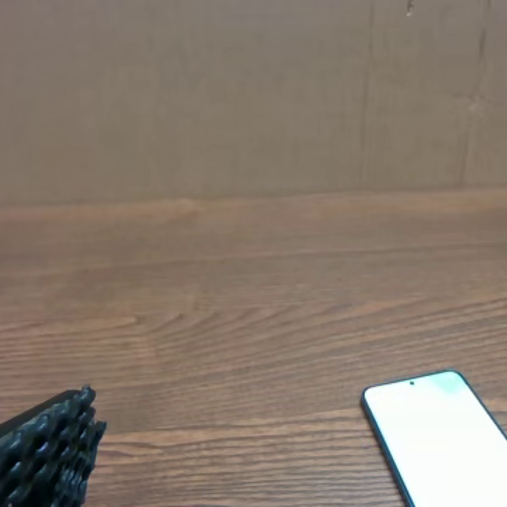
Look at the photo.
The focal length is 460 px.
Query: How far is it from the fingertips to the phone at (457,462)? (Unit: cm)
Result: 20.9 cm, roughly.
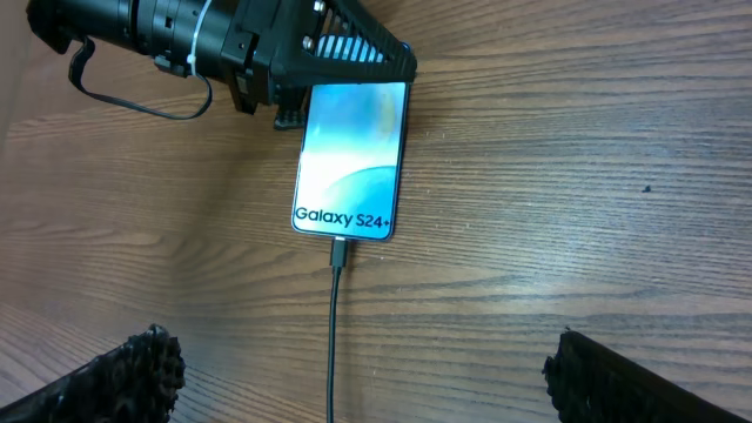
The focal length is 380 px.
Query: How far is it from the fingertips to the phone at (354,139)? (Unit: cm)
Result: 22.8 cm, roughly.
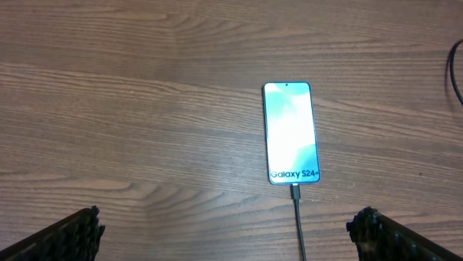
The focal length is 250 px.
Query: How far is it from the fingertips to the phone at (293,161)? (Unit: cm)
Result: 29.5 cm, roughly.
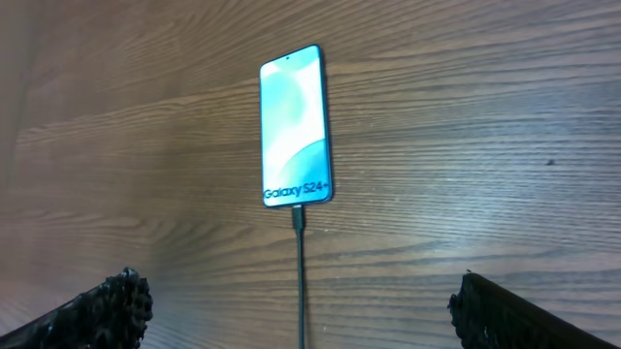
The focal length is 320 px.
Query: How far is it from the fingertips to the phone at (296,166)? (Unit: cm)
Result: 21.2 cm, roughly.
